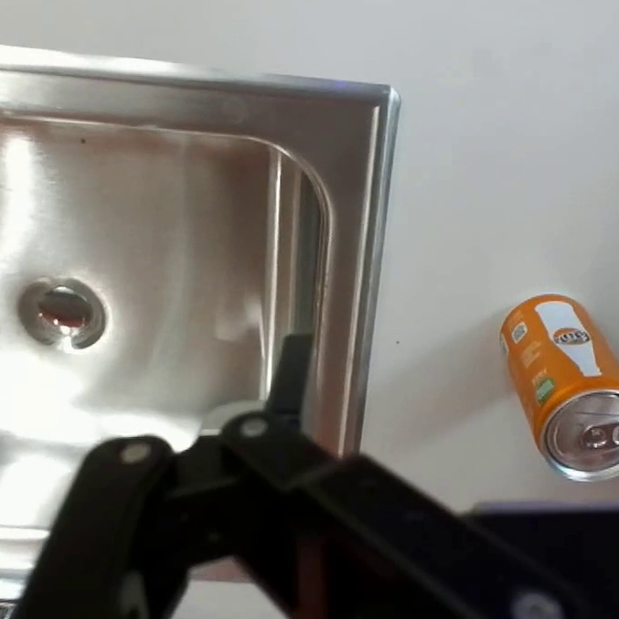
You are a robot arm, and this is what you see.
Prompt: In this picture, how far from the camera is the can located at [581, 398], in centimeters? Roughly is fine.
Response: I'd estimate 31cm.

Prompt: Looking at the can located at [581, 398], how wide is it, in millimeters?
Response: Something like 53mm.

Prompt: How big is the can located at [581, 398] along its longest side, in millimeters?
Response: I'd say 110mm.

